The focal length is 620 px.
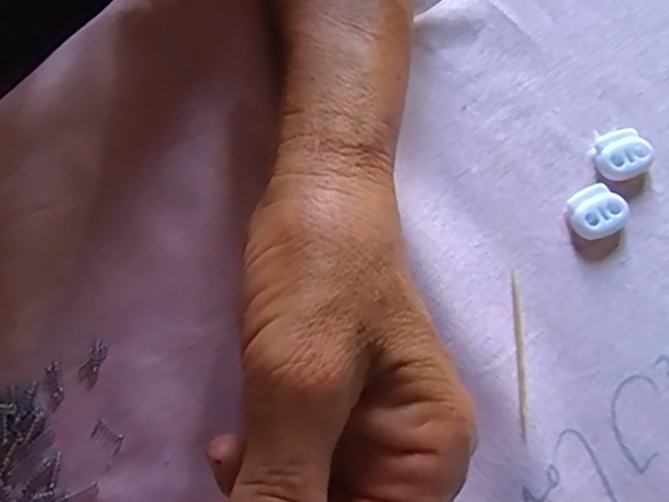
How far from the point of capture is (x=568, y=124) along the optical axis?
0.26 m

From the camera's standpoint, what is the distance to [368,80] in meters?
0.18

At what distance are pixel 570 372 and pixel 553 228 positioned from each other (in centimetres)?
5.4

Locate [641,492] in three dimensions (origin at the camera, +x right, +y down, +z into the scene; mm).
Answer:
(106, 84, 233)

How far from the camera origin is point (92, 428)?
218mm

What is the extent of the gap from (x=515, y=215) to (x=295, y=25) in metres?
0.12

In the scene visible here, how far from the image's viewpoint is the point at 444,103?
10.03 inches

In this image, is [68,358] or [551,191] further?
[551,191]

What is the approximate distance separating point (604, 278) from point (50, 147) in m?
0.22

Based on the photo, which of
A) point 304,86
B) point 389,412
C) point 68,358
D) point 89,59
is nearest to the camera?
point 389,412

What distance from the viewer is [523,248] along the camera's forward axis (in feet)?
0.81

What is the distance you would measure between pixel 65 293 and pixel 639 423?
0.703 feet

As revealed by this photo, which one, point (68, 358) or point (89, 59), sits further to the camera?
point (89, 59)

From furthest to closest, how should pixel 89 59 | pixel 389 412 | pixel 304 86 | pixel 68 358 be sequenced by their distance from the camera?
1. pixel 89 59
2. pixel 68 358
3. pixel 304 86
4. pixel 389 412

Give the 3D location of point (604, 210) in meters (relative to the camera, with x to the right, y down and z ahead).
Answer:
(0.102, -0.016, 0.246)

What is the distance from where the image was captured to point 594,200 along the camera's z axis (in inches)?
9.76

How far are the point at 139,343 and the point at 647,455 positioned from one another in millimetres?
187

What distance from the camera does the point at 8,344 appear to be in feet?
0.72

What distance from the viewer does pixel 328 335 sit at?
0.498 ft

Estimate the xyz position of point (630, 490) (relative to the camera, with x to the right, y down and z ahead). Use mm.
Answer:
(103, 83, 233)

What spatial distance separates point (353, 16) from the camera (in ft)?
0.63

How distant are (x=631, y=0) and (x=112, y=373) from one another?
262 mm

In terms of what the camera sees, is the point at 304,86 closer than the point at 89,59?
Yes
